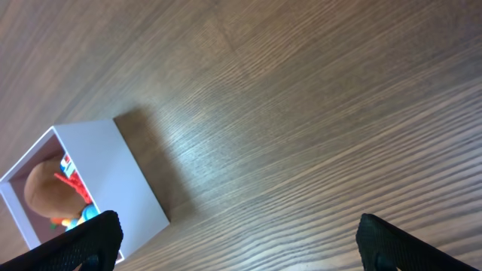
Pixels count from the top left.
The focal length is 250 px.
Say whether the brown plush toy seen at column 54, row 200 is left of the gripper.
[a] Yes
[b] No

a

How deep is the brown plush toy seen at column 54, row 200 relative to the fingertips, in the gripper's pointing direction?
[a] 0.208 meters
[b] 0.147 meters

a

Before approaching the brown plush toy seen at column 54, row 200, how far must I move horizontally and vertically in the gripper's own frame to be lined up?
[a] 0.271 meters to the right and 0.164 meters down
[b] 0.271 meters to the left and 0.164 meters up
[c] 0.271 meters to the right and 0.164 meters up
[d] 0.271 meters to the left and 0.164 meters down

d

